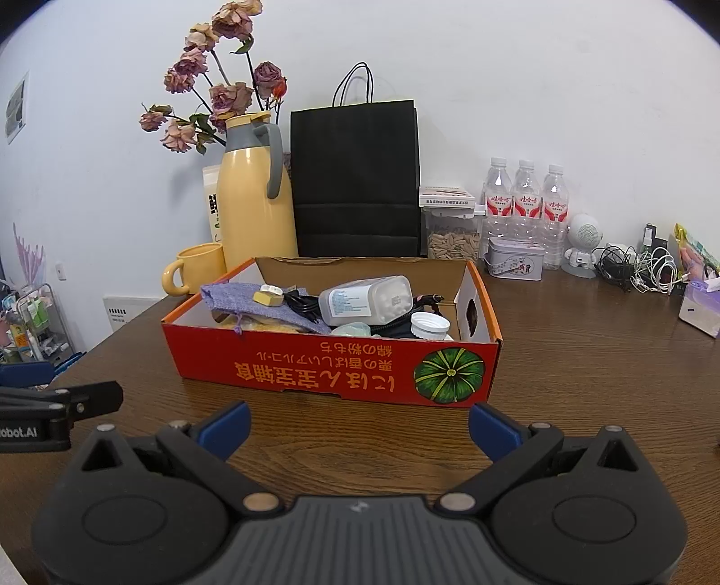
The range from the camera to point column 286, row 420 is 279 mm.
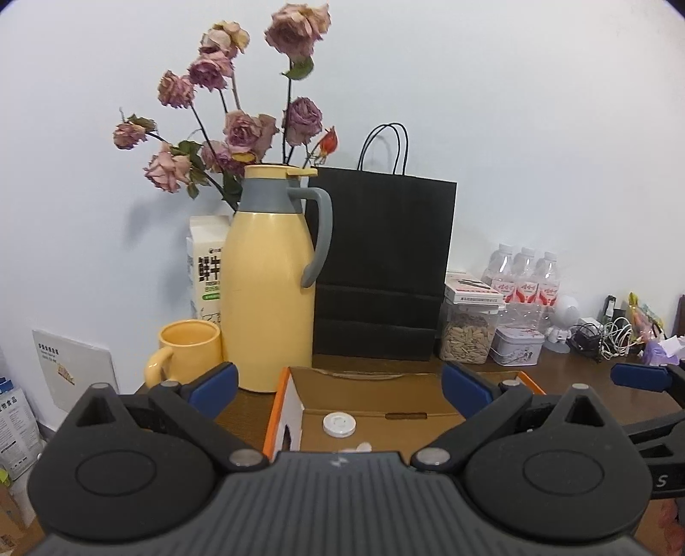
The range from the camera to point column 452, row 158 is 585 mm.
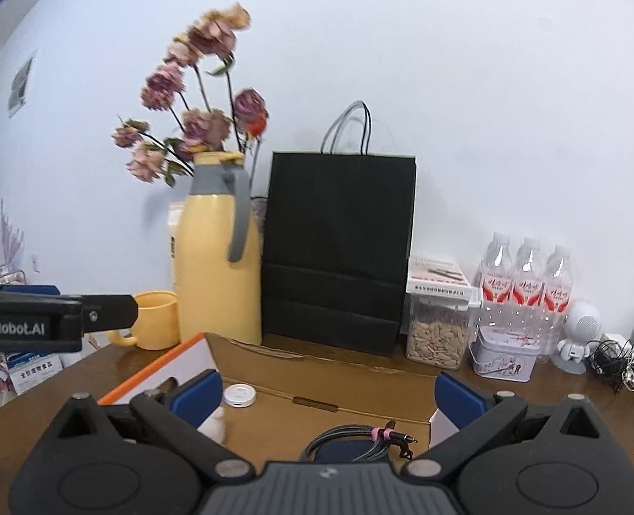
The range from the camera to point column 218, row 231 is 439 mm.
